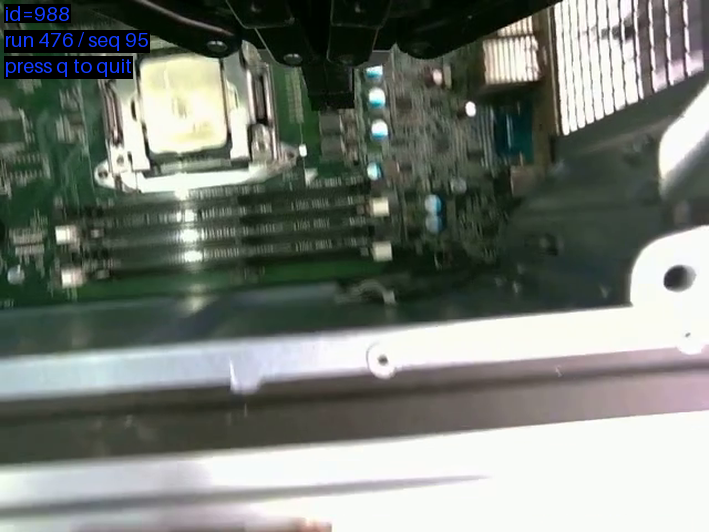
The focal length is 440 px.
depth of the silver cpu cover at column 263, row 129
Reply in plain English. Around 211 mm.
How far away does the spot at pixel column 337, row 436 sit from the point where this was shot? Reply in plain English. Estimated at 72 mm.
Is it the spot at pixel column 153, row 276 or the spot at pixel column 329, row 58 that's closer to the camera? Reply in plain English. The spot at pixel column 329, row 58 is closer.
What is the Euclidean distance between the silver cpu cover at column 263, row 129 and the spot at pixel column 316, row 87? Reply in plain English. Estimated: 84 mm.
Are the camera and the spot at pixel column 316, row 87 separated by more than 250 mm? No
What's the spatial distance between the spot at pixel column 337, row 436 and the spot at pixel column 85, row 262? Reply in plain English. They're about 190 mm apart.
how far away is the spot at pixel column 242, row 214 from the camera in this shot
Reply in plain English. Depth: 218 mm.
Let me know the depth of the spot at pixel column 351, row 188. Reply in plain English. The depth is 216 mm.
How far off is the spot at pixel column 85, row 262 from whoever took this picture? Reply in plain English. Close to 210 mm.
